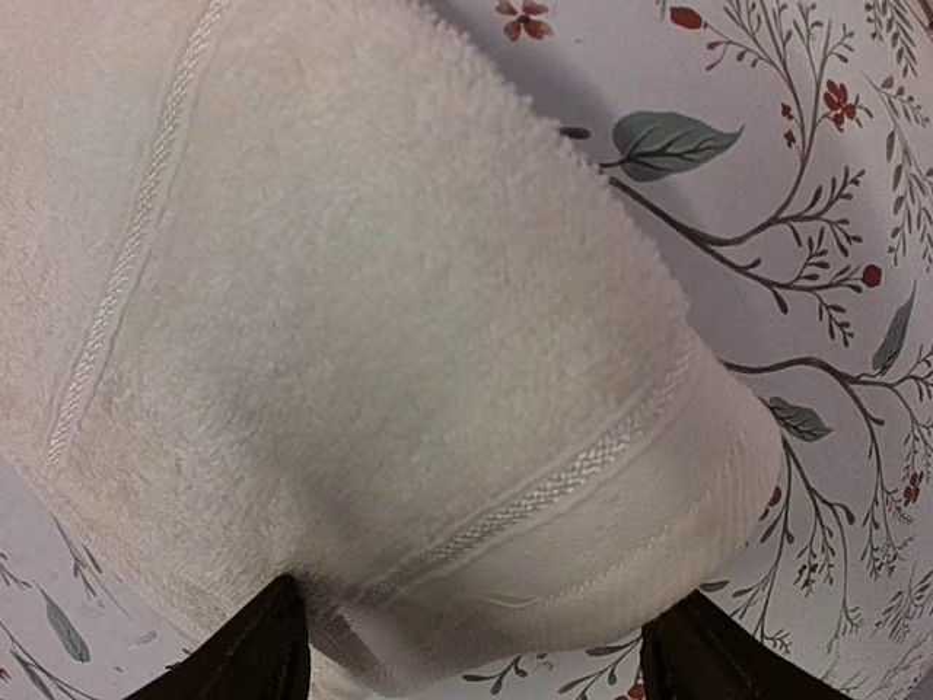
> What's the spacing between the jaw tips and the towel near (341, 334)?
6.0 cm
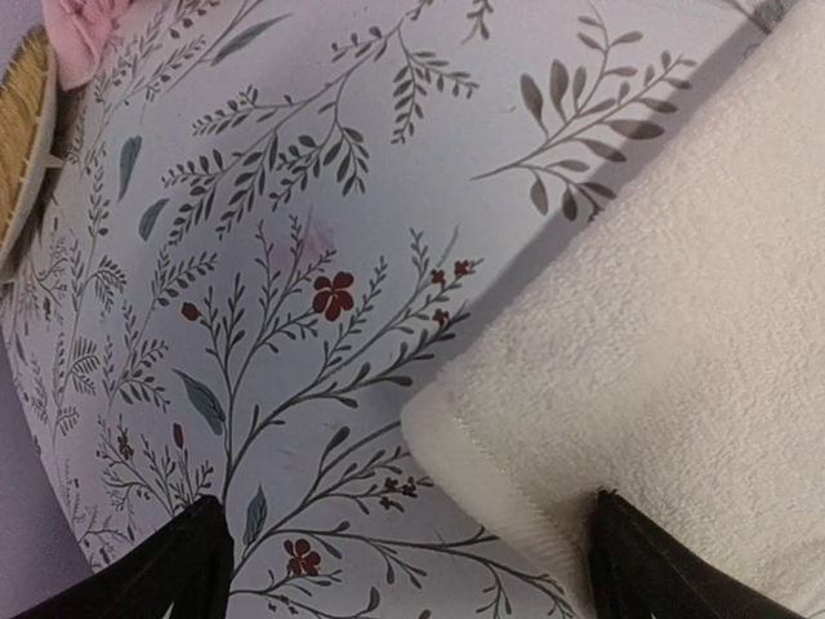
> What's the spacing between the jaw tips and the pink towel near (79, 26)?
29.7 cm
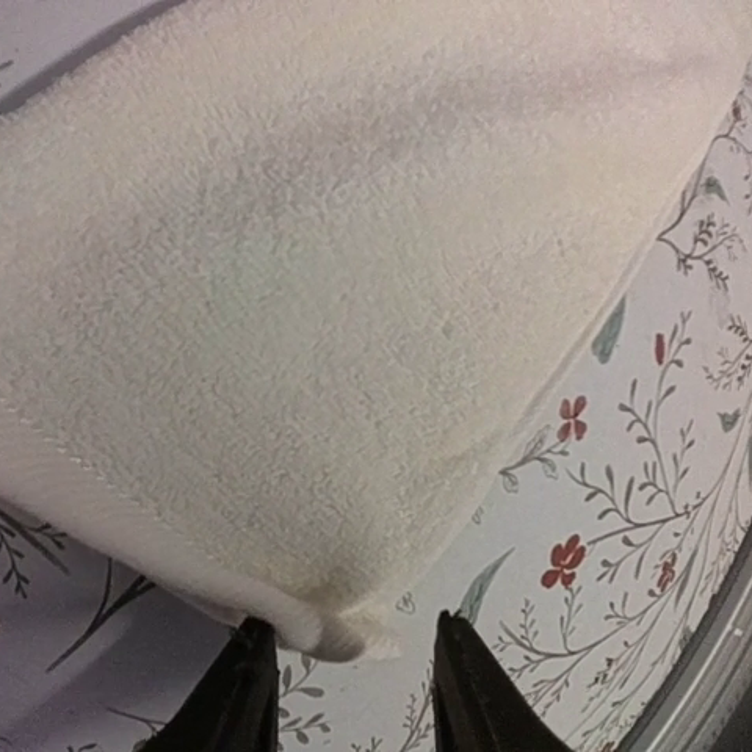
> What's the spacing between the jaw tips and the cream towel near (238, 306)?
6.7 cm
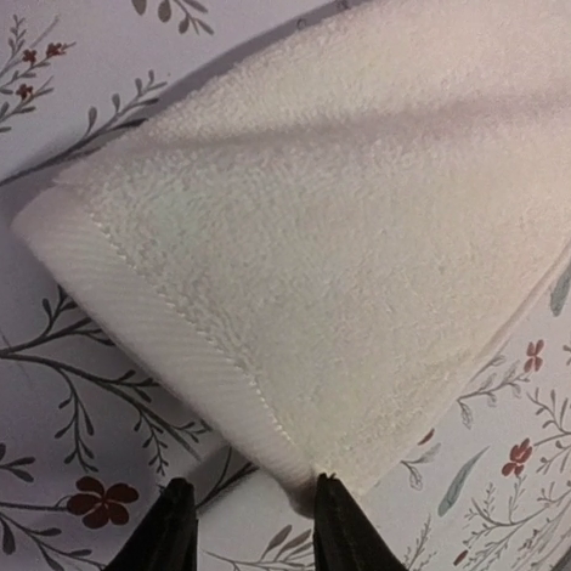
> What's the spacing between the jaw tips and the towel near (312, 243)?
6.5 cm
